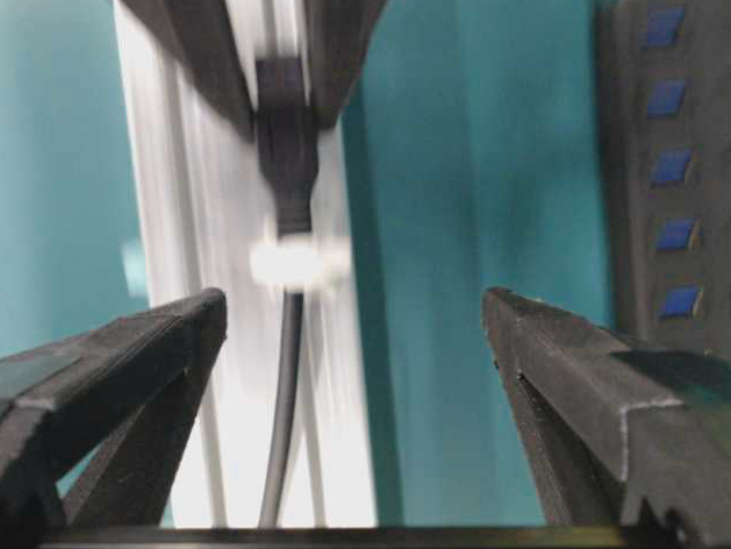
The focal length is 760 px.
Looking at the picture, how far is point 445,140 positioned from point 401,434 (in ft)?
0.327

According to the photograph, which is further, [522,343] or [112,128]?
[112,128]

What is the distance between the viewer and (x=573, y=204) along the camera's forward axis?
0.257 m

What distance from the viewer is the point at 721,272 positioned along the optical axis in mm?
242

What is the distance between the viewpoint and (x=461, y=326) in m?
0.256

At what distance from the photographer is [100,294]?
243mm

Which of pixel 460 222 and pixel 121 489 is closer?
pixel 121 489

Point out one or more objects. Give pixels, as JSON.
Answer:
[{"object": "small translucent white plastic ring", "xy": [296, 265]}]

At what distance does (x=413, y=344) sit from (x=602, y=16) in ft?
0.403

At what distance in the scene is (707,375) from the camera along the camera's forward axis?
0.302 ft

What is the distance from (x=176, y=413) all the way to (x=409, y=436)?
138mm

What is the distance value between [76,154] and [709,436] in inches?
8.40

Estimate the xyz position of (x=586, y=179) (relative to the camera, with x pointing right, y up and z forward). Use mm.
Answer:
(75, 32, 257)

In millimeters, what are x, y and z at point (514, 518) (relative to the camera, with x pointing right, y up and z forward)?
(51, -84, 260)

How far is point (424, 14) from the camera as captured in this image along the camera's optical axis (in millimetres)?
247

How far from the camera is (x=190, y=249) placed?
22.2 centimetres

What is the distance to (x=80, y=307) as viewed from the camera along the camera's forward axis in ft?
0.796
